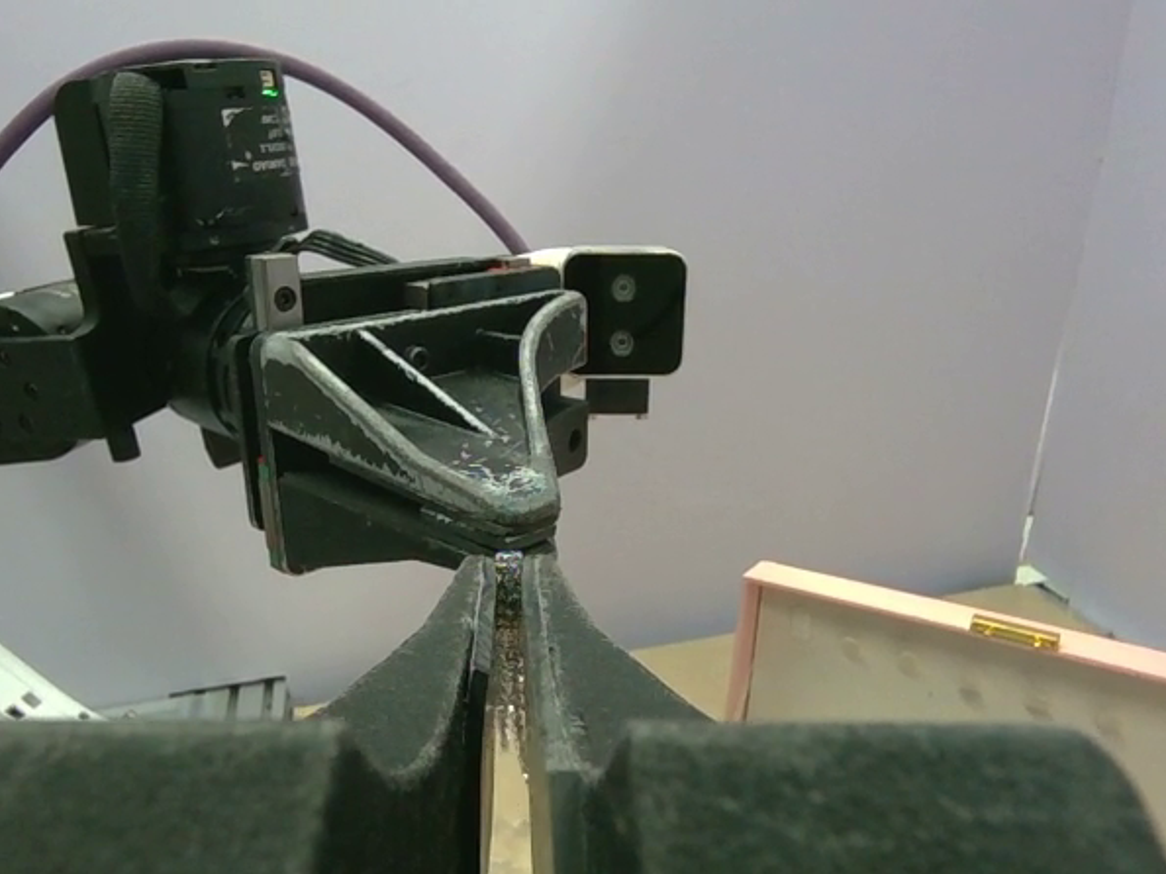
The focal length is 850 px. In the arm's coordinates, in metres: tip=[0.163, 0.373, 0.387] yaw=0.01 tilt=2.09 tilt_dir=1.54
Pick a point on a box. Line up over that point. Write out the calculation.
Box: at (857, 651)
Where the gripper would land: (508, 571)
Error right in the image ≈ 0.149 m
Error up in the image ≈ 0.199 m (measured in the arm's xy plane; from this camera angle, the point appears below the landing spot)
Image right, in the arm's axes = (cos(yaw), sin(yaw)) = (cos(0.01), sin(0.01)) = (1.000, 0.010)
Image up, in the arm's axes = (-sin(yaw), cos(yaw)) = (-0.010, 1.000)
Move = error right × image right + error up × image up = 0.149 × (1.000, 0.010) + 0.199 × (-0.010, 1.000) = (0.147, 0.200) m
Target = tip + move = (0.163, 0.373) + (0.147, 0.200) = (0.310, 0.573) m
Distance to move = √(0.147² + 0.200²) = 0.248 m
Already lined up (within 0.02 m)? 0.248 ≥ 0.02, so no
